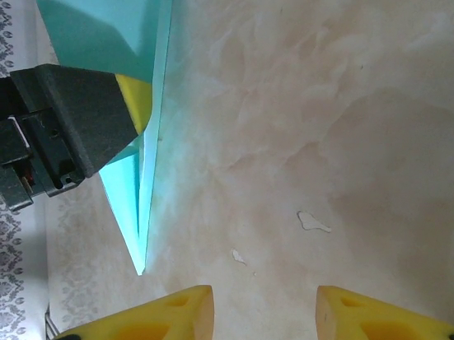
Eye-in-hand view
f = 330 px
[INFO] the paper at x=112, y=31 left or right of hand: Left.
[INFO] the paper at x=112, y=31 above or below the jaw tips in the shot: Above.
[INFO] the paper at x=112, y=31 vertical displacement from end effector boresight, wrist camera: Up: 68 mm.
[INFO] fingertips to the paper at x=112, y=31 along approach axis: 177 mm.
